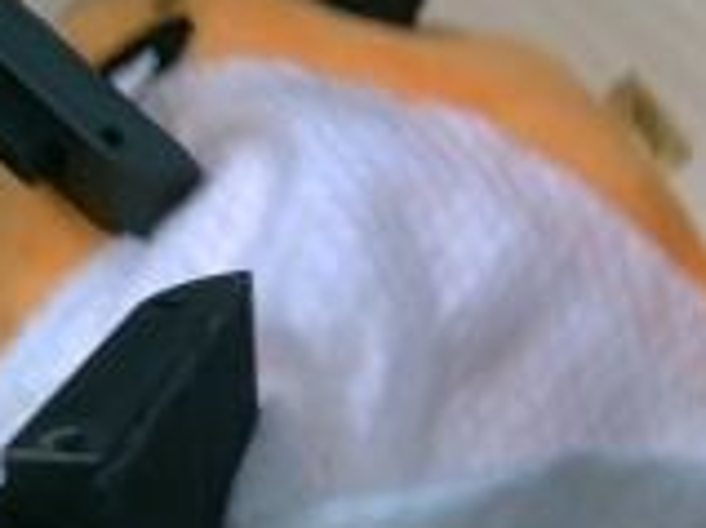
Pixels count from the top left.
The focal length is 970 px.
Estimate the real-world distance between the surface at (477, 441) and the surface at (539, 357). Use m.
0.014 m.
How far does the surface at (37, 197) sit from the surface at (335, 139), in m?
0.049 m.
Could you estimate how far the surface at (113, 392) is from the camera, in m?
0.074 m.
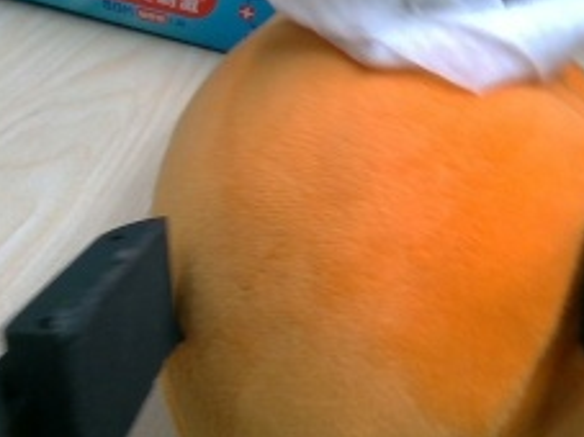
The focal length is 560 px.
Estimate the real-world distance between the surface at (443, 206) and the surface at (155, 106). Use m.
0.163 m.
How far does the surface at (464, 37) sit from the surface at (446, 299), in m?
0.048 m.
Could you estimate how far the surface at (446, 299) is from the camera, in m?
0.084 m.
